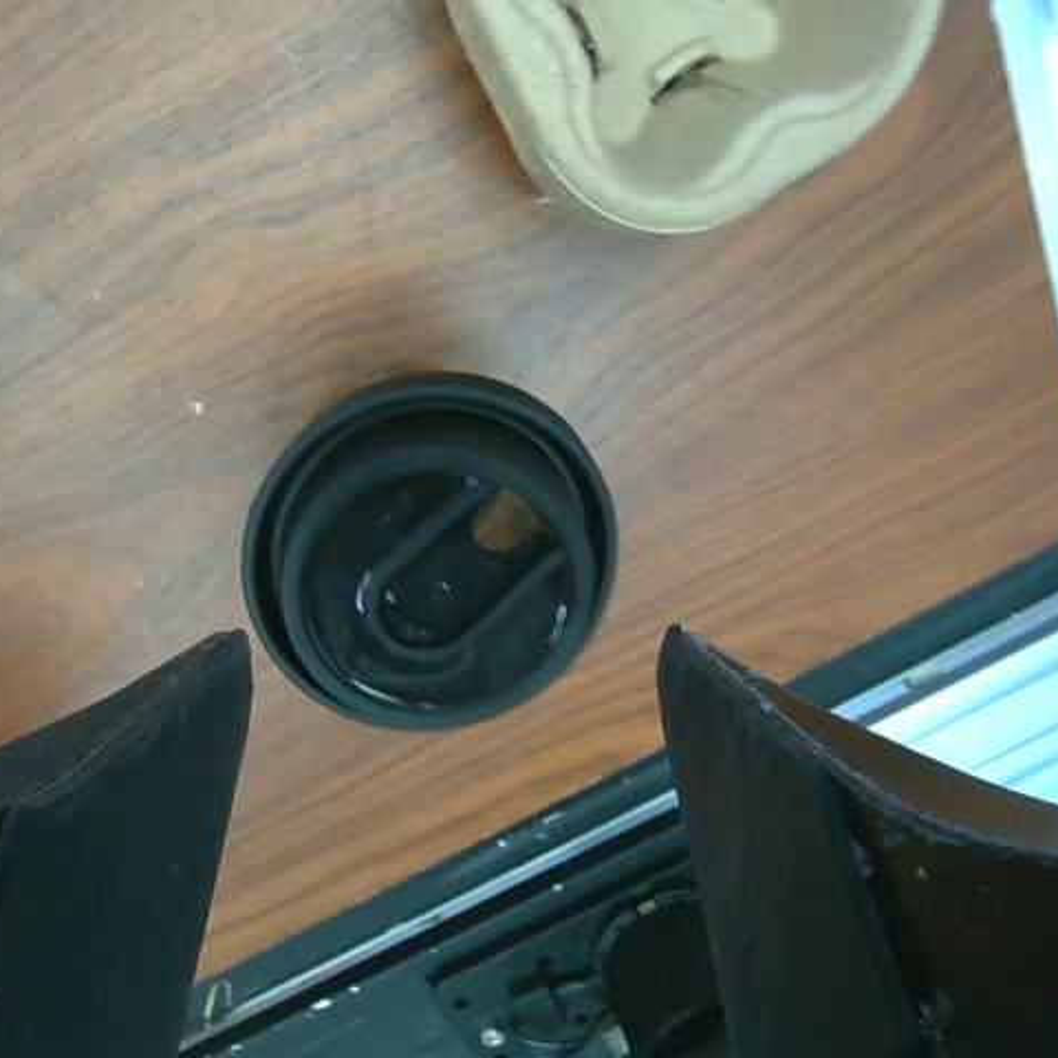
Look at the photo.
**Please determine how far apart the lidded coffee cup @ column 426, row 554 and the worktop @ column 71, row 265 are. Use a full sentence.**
The straight-line distance between the lidded coffee cup and the worktop is 0.153 meters.

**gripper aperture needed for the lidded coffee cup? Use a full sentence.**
The lidded coffee cup has a width of 0.088 meters.

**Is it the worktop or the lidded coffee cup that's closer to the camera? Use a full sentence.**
In the comparison between the worktop and the lidded coffee cup, the closer to the camera is the lidded coffee cup.

